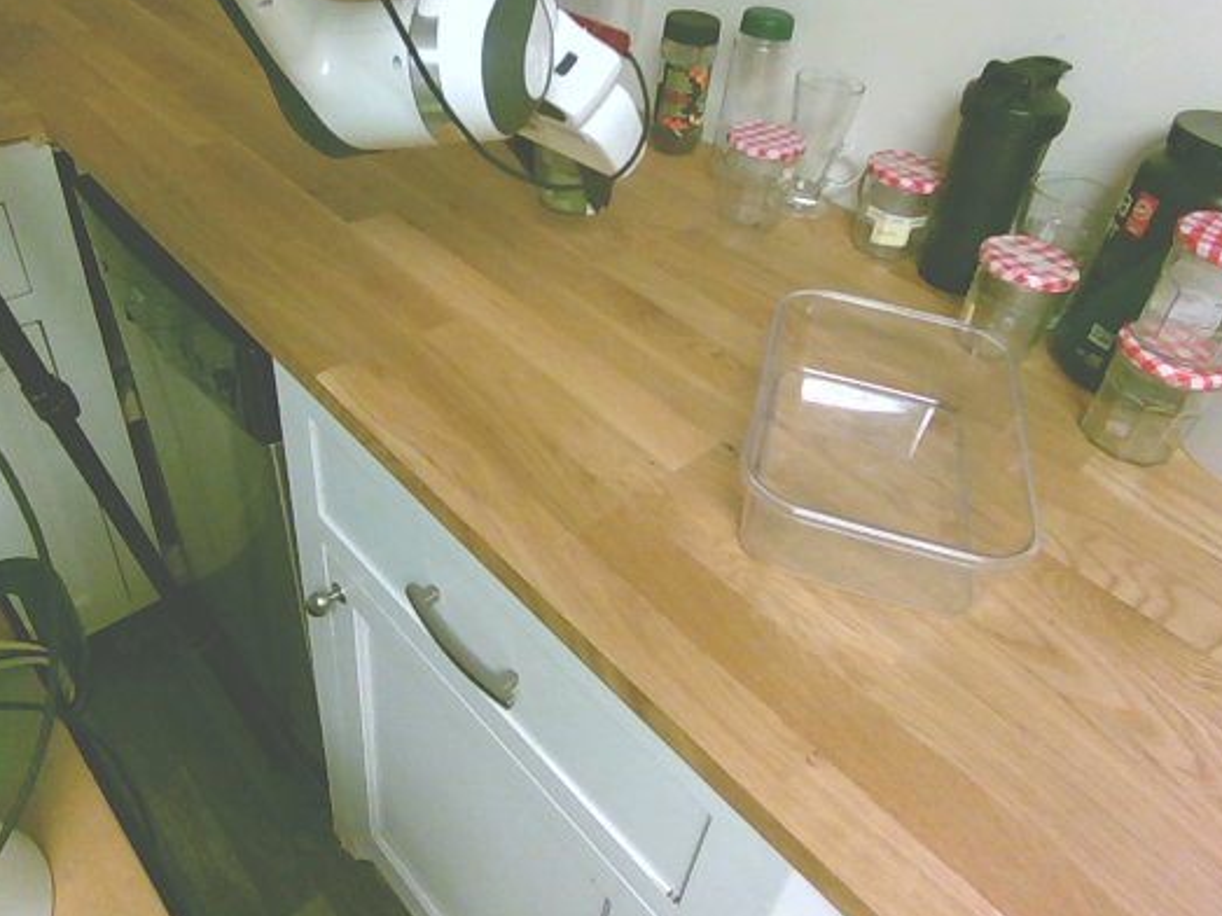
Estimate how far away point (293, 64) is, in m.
0.589
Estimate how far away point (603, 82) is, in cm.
69.5
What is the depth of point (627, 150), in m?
0.745
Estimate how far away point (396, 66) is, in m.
0.587
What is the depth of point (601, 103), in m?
0.704
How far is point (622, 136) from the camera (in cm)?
73.2
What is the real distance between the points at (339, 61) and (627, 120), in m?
0.234
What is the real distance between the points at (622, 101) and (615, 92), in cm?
0.9
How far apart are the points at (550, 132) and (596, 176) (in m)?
0.073
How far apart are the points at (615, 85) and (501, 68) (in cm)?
16.0
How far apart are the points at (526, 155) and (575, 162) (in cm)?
8.0
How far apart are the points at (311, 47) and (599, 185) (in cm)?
31.7
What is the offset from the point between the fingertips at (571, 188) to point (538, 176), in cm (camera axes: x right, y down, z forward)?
-3.2, -1.2, 0.4
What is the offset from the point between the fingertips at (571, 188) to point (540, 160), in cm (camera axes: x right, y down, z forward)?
-2.9, -2.6, -0.6
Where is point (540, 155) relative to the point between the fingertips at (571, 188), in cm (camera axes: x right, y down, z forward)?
-2.9, -3.0, -1.0
